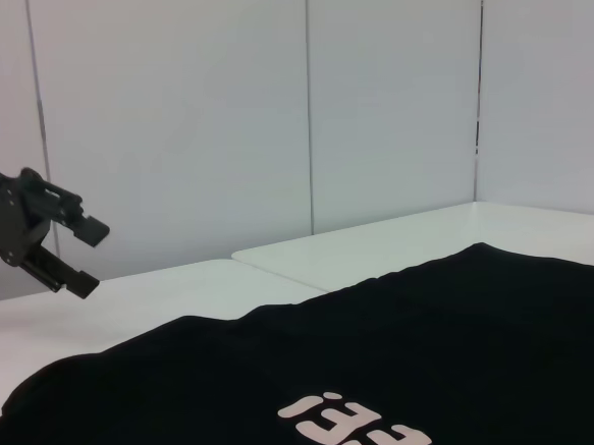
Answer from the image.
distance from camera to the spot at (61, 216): 55.6 centimetres
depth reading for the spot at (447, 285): 71.7 centimetres
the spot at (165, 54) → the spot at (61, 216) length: 38.6 centimetres
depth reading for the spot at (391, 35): 106.1 centimetres
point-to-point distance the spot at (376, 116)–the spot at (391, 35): 13.9 centimetres
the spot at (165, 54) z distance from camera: 86.6 centimetres
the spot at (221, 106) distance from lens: 92.4 centimetres
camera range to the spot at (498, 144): 118.5 centimetres
